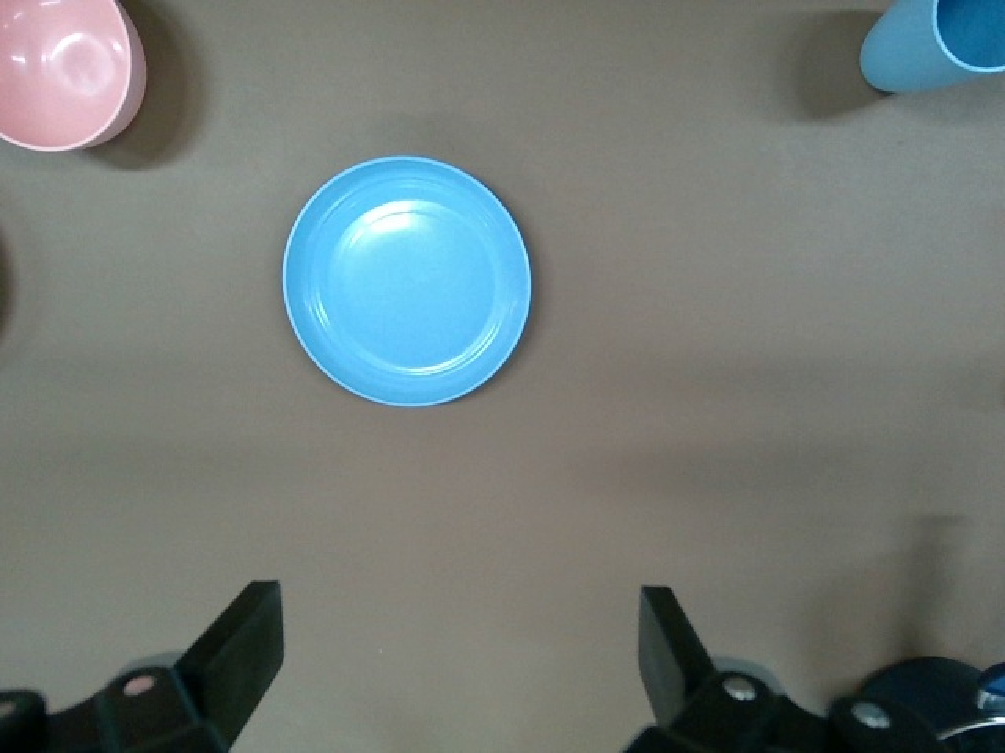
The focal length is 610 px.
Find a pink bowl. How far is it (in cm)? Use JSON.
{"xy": [71, 54], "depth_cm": 46.2}
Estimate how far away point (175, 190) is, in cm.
49.5
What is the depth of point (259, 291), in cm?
51.2
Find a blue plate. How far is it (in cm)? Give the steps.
Pixel: (405, 270)
Opposite edges: (406, 157), (406, 405)
Apparent size = 405 - 157 = 248 px
Physical size ≈ 19.9 cm
Distance from the camera = focal length * physical size / apparent size = 610 * 19.9 / 248 = 48.9 cm
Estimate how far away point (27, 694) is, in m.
0.100
